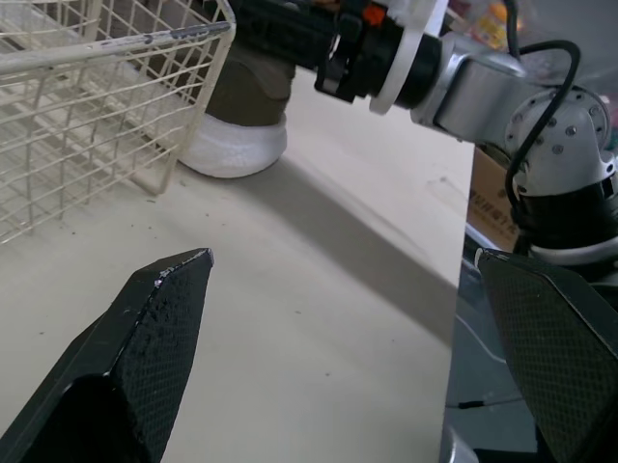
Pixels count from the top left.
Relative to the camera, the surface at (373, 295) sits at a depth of 26 cm.
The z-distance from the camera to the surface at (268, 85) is 24 cm.
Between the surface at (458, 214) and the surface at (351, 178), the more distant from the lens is the surface at (458, 214).
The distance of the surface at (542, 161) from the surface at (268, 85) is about 18 cm.
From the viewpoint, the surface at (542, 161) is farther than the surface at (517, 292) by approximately 15 cm.
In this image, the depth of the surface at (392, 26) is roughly 21 cm.
